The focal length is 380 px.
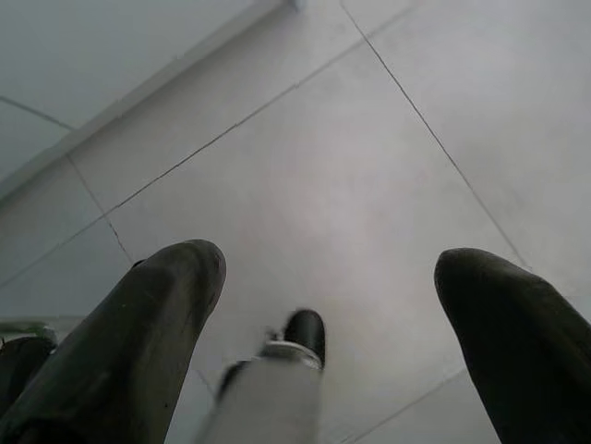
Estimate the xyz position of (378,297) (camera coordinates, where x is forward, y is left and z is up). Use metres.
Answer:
(0.622, -0.137, -0.132)

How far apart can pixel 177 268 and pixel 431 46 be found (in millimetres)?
668

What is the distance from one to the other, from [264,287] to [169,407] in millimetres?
569

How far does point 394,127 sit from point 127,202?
47.7 centimetres

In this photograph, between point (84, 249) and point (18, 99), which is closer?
point (18, 99)

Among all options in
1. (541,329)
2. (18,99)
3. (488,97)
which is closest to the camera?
(541,329)

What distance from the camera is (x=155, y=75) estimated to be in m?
0.643

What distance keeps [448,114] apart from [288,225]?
12.71 inches

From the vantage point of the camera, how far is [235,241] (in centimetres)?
63.9

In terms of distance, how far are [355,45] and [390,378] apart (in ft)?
1.834

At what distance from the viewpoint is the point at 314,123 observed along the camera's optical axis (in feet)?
2.072

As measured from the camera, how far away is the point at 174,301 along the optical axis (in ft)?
0.232

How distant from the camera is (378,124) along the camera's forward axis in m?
0.625

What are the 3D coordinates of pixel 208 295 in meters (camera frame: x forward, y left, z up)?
(0.094, 0.022, -0.020)

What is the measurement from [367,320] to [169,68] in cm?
54.3

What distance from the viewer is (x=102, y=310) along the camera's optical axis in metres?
0.064

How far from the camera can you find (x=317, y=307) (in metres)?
0.627

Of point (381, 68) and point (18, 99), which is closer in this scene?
point (18, 99)

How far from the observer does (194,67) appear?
637 mm

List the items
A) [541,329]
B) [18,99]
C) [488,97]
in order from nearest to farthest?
[541,329] < [18,99] < [488,97]

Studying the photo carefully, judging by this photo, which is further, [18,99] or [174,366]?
[18,99]

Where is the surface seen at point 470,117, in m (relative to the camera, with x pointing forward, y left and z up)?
(0.617, -0.289, 0.166)

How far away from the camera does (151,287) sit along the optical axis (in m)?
0.069
